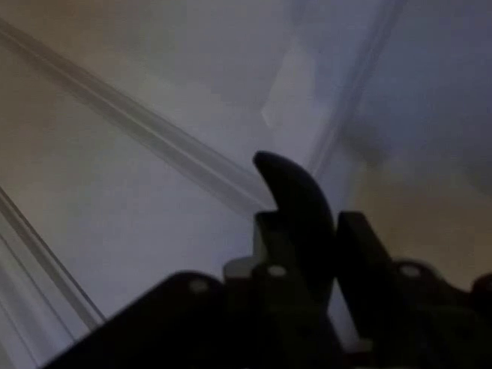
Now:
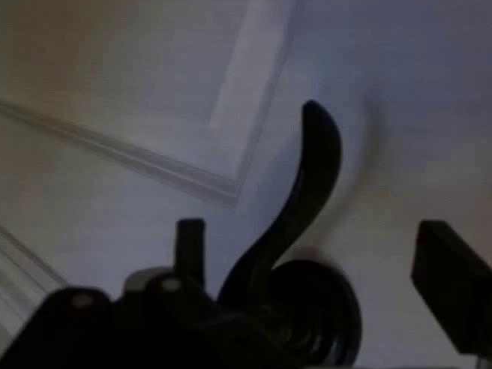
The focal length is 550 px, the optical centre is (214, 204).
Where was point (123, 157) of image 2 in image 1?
[136, 127]
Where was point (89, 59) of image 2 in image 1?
out of view
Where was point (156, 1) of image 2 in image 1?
out of view
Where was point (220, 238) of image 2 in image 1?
hidden
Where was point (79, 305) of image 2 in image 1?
on the gripper
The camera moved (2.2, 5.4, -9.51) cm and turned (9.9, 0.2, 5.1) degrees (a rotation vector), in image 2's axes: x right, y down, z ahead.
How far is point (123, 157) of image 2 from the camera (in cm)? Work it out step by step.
Match in image 1: (136, 127)
Lens distortion: small
Without the rotation = (136, 127) rotated by (-9.9, -0.2, -5.1) degrees = (132, 230)
Parallax in y = 230 - 157 = 73 px
Pixels from centre = 230 - 204 = 26 px
Depth = (focal length * move down - pixels from centre * move ahead) / parallax = (550 * 5.4 - 26 * (-9.51)) / 73 = (2970 - (-247.26)) / 73 = 3217.26 / 73 = 44.1 cm
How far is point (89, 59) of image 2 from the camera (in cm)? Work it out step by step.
Match in image 1: out of view, so can't triangulate
Estimated depth: about 52.2 cm
